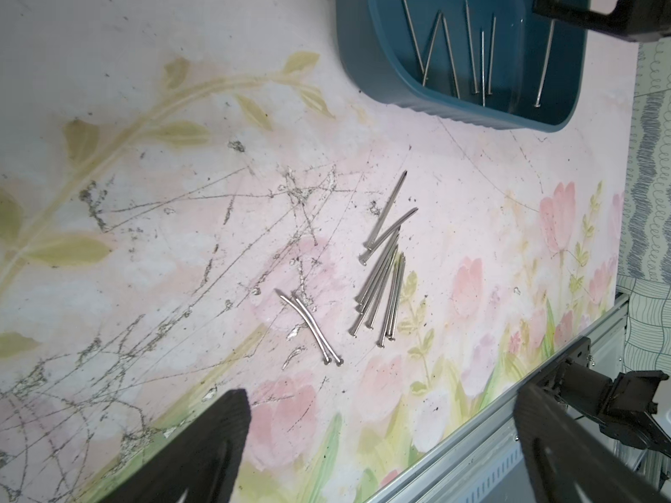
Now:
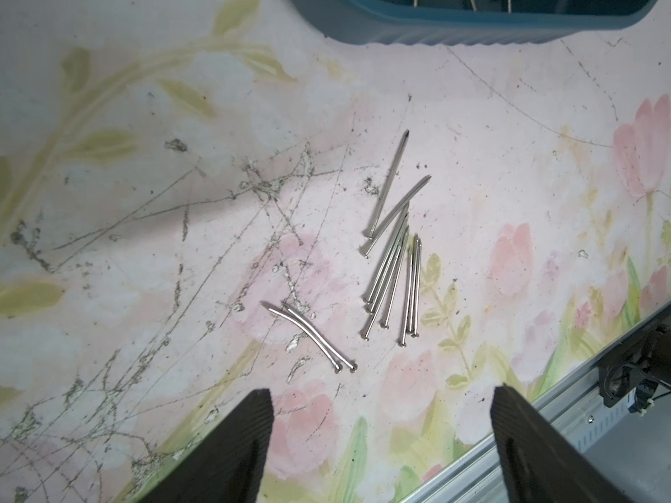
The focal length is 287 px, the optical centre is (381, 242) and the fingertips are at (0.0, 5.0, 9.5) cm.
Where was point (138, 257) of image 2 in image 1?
[183, 231]
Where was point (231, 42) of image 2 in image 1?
[294, 80]
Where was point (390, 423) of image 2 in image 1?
[361, 422]
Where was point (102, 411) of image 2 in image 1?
[110, 375]
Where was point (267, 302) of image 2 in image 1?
[280, 290]
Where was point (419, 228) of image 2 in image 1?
[405, 248]
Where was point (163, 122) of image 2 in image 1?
[231, 126]
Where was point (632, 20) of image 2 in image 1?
[555, 129]
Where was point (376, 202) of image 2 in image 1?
[377, 221]
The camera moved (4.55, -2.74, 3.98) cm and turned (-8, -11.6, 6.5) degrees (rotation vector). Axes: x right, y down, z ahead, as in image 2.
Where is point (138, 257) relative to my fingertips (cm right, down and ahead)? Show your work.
In image 1: (183, 231)
Lens distortion: small
Without the rotation = (183, 231) rotated by (8, 11.6, -6.5) degrees = (256, 211)
Parallax in x = 256 − 138 = 118 px
Pixels from centre = 256 − 381 = -125 px
Depth = (focal length × move right − pixels from centre × move ahead) ÷ parallax = (287 × 4.55 − (-125) × 3.98) ÷ 118 = (1305.85 − (-497.5)) ÷ 118 = 1803.35 ÷ 118 = 15.3 cm
Right of the camera = (x − centre x) × depth ÷ focal length = (138 − 381) × 15.3 ÷ 287 = -13.0 cm
Down from the camera = (y − centre y) × depth ÷ focal length = (257 − 242) × 15.3 ÷ 287 = 0.8 cm
From the fingertips = (right, down, depth) − fingertips = (-13.0, 0.8, 15.3) − (0.0, 5.0, 9.5) = (-13.0, -4.2, 5.8) cm
Would the fingertips close on that exact spot? no
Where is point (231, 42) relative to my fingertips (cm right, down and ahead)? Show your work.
In image 1: (294, 80)
Lens distortion: small
Without the rotation = (294, 80) rotated by (8, 11.6, -6.5) degrees = (329, 41)
Parallax in x = 329 − 231 = 98 px
Pixels from centre = 329 − 381 = -52 px
Depth = (focal length × move right − pixels from centre × move ahead) ÷ parallax = (287 × 4.55 − (-52) × 3.98) ÷ 98 = (1305.85 − (-206.96)) ÷ 98 = 1512.81 ÷ 98 = 15.4 cm
Right of the camera ≈ -8.0 cm
Down from the camera ≈ -10.0 cm
From the fingertips = (right, down, depth) − fingertips = (-8.0, -10.0, 15.4) − (0.0, 5.0, 9.5) = (-8.0, -15.0, 5.9) cm
Would the fingertips close on that exact spot? no
